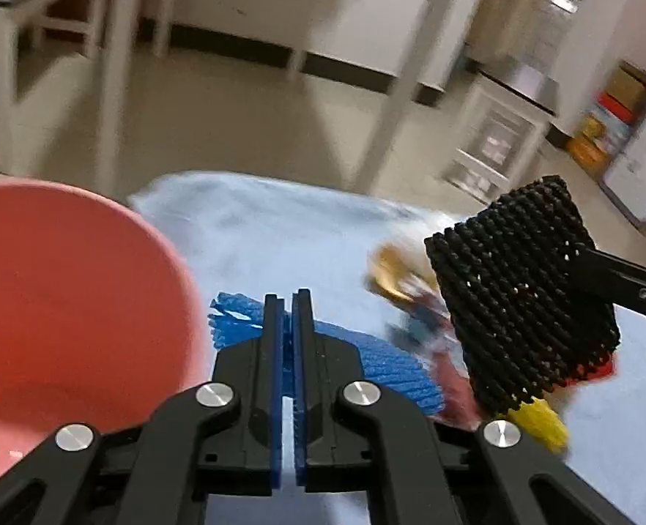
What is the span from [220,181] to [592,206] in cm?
235.0

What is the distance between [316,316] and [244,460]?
0.805 feet

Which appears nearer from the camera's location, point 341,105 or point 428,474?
point 428,474

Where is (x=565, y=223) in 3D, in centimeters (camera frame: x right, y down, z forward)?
(11.9, -1.5, 19.7)

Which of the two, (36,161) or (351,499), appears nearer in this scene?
(351,499)

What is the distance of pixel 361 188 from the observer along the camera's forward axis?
3.583 ft

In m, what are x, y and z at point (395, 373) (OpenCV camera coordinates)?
(0.027, 0.041, 0.161)

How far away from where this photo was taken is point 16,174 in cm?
92.6

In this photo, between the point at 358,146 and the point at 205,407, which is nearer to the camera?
the point at 205,407

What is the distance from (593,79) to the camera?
2.296 m

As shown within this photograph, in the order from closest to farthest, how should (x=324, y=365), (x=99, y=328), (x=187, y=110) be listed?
(x=324, y=365), (x=99, y=328), (x=187, y=110)

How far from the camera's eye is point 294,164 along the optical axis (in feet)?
4.598

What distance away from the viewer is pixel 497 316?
0.196 metres

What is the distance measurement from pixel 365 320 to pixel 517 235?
0.507 ft

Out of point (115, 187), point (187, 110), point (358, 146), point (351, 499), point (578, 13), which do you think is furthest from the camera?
point (578, 13)

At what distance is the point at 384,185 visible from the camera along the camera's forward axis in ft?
4.912

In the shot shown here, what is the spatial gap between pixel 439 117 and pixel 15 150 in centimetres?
191.2

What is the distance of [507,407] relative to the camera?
19.2 centimetres

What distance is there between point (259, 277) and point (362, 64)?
6.487 ft

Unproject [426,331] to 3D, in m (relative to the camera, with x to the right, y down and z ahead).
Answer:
(0.073, 0.050, 0.311)

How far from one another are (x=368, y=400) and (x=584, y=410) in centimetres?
34.6

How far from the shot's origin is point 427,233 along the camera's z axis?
35.3cm

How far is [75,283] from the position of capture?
0.303 m
